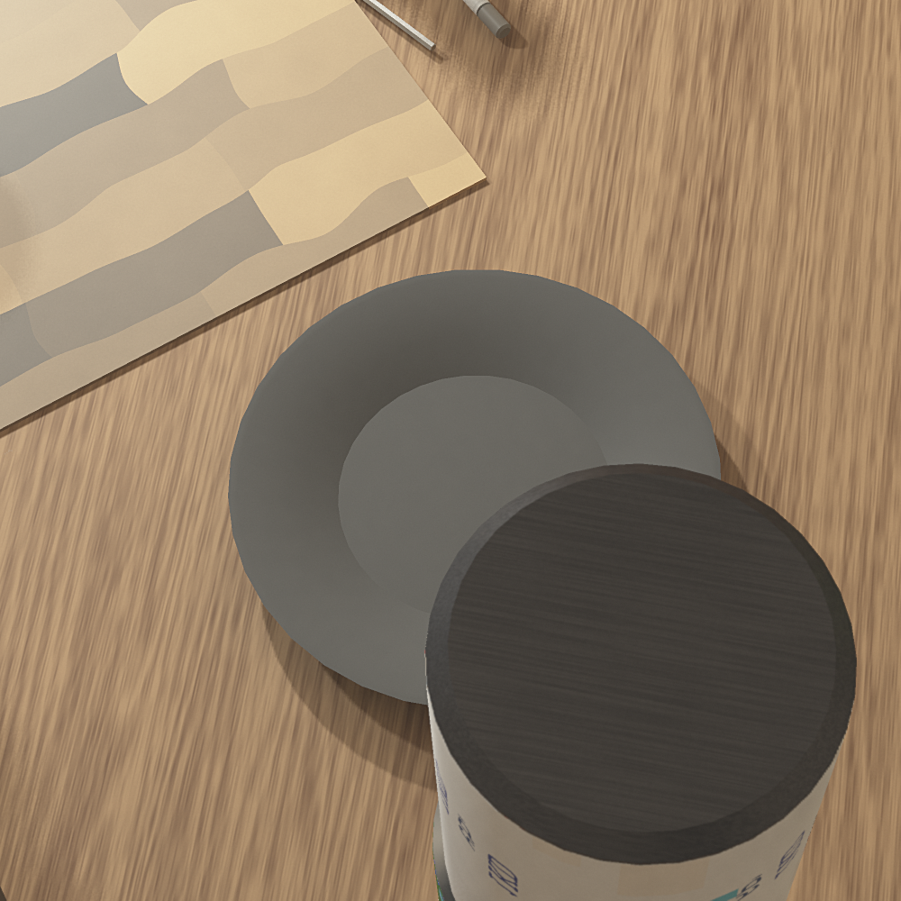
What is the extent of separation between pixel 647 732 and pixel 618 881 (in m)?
0.026

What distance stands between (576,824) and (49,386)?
1.503 feet

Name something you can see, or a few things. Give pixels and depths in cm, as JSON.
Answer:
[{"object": "can", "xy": [634, 693], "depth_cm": 37.6}]

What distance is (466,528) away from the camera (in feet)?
2.470

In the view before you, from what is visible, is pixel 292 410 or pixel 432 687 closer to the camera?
pixel 432 687

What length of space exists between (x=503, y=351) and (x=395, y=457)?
5.4cm

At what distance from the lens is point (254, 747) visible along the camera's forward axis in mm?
723

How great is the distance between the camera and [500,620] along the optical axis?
383mm

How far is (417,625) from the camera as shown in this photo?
0.733 m

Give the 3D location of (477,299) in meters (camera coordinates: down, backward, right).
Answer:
(-0.053, -0.783, 0.010)

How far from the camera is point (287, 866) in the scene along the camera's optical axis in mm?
704

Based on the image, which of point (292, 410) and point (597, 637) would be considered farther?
point (292, 410)

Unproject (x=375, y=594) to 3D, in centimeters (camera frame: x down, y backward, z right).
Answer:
(4.8, -74.1, -2.5)

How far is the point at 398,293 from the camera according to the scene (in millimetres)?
783

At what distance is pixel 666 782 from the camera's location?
368 millimetres

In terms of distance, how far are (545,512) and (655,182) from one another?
1.466 ft

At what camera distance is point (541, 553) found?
0.388 m

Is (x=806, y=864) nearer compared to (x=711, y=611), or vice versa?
(x=711, y=611)
